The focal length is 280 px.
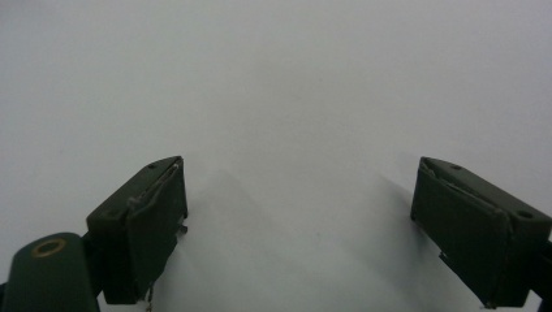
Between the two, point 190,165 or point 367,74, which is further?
point 367,74

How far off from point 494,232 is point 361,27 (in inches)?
5.09

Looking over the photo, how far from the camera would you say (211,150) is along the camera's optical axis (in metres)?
0.12

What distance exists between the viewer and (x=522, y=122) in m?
0.13

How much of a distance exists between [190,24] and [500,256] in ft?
0.54

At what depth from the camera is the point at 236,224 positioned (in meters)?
0.11

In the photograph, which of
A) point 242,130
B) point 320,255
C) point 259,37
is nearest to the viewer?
point 320,255

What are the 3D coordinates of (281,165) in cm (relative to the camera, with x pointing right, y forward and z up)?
(0.3, 11.8, -0.4)

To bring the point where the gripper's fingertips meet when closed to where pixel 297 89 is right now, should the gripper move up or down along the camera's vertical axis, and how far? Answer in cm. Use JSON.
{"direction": "up", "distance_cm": 3.9}

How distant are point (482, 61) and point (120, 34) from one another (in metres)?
0.19

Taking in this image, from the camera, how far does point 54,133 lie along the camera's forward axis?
0.12 metres

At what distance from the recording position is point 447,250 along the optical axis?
7.7 cm

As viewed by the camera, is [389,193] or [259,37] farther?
[259,37]

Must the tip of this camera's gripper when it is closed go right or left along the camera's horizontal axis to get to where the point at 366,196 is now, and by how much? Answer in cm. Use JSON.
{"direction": "right", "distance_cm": 2.7}

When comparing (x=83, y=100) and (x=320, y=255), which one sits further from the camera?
(x=83, y=100)

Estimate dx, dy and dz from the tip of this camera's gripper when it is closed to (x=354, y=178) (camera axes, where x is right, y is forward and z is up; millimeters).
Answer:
(23, 3, -3)

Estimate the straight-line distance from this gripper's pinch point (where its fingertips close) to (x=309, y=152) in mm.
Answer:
13

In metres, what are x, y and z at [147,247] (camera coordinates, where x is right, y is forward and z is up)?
(-0.030, 0.066, -0.021)

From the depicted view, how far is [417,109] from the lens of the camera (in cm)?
13.1

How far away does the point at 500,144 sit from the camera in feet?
0.40

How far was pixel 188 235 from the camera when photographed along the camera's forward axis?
10.5cm

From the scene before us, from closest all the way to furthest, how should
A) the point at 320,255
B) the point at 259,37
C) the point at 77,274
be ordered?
1. the point at 77,274
2. the point at 320,255
3. the point at 259,37

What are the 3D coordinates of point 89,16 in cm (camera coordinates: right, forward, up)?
(-10.6, 16.0, 7.9)

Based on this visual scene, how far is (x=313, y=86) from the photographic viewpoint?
137 mm

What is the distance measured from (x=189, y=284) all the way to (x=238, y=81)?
0.300ft

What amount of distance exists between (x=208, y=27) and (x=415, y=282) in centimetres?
15.4

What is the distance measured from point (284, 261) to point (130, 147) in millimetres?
80
